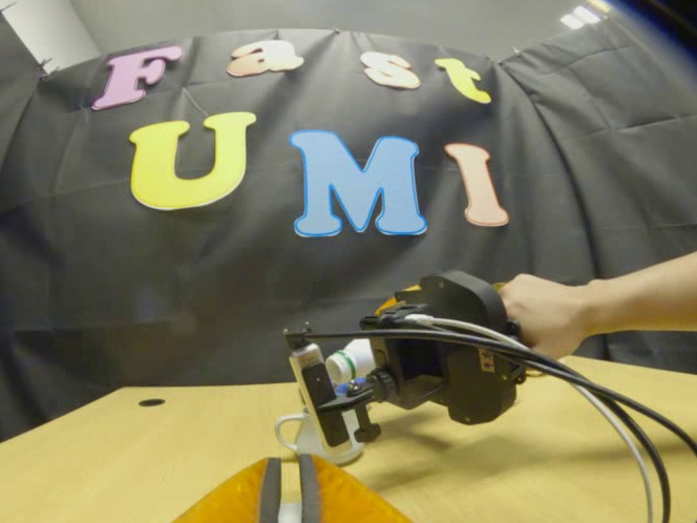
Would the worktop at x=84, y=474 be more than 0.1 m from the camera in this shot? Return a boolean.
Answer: True
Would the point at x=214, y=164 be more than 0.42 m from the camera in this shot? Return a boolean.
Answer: True
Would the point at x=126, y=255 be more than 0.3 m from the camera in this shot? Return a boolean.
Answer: True
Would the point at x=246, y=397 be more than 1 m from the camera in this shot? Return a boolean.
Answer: False
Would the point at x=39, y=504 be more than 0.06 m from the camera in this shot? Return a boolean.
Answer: True
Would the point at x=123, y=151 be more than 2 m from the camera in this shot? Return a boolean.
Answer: False
